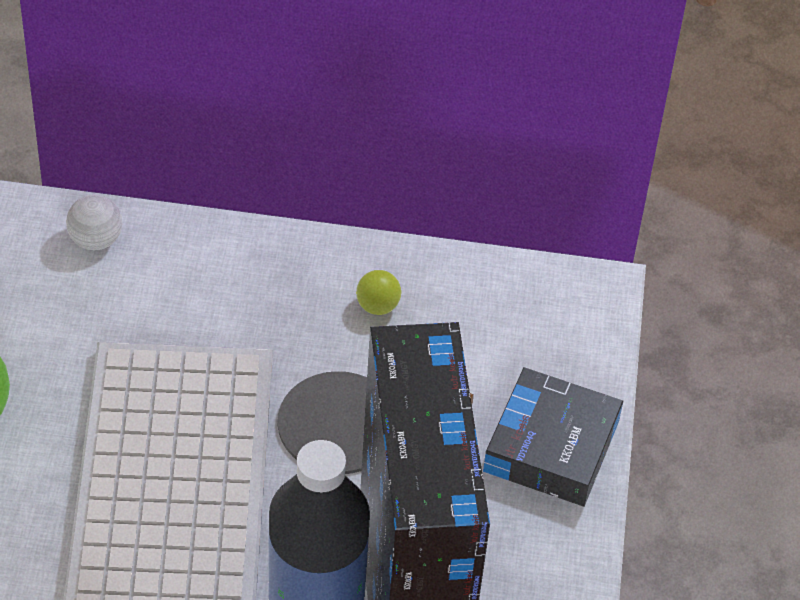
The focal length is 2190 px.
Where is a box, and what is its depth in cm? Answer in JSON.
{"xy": [553, 436], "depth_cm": 157.2}
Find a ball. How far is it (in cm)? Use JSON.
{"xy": [94, 222], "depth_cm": 166.4}
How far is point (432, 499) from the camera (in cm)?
130.0
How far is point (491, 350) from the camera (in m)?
1.653
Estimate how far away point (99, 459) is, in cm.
155.4
